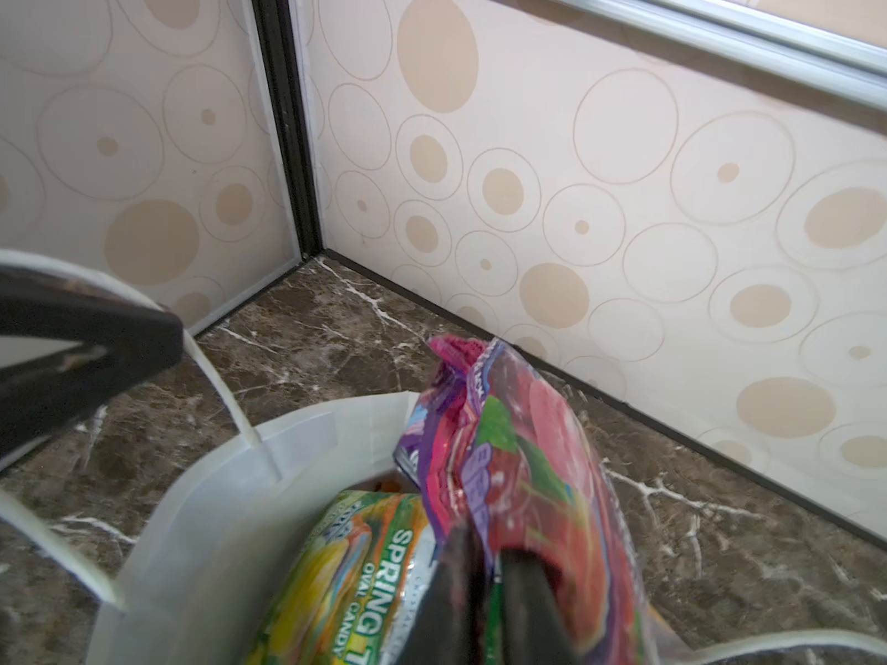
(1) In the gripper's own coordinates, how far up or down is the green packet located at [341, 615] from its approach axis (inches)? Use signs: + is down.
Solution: 3.9
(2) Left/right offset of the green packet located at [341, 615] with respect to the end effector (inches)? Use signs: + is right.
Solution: -2.6
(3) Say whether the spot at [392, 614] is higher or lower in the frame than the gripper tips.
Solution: Lower.
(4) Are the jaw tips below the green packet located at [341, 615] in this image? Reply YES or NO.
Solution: NO.
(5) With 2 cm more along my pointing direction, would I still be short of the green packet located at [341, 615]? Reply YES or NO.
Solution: YES.
